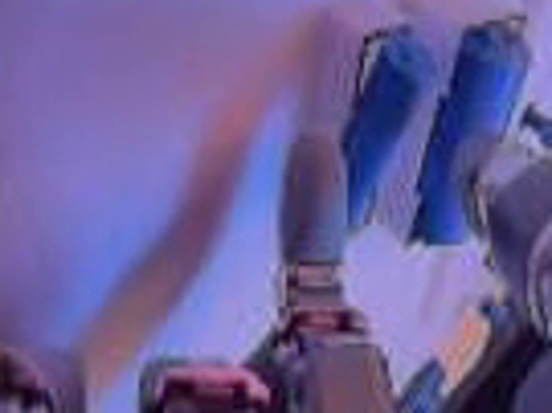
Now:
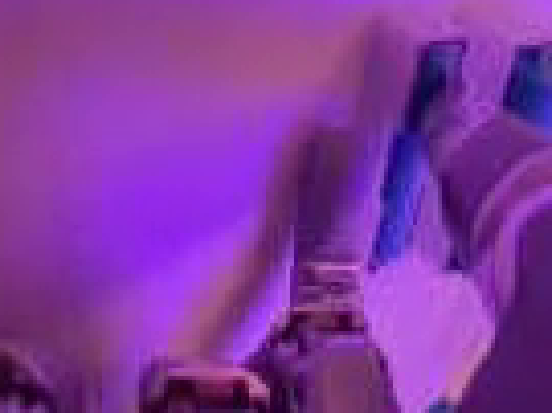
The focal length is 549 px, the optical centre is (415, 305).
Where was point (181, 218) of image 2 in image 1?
[154, 211]
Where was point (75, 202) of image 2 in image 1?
[56, 206]
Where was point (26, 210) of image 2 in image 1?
[13, 217]
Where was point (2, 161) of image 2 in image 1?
out of view
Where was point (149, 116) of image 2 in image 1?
[118, 125]
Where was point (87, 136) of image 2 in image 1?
[64, 148]
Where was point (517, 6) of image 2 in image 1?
out of view
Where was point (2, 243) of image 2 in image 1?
out of view
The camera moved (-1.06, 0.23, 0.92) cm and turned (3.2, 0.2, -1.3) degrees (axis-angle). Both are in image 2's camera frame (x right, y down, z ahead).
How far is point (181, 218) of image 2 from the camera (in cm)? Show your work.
In image 1: (154, 211)
Lens distortion: too large to triangulate
Depth by eye ≈ 10.1 cm
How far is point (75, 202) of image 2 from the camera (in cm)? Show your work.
In image 1: (56, 206)
Lens distortion: too large to triangulate
Depth by eye ≈ 7.9 cm
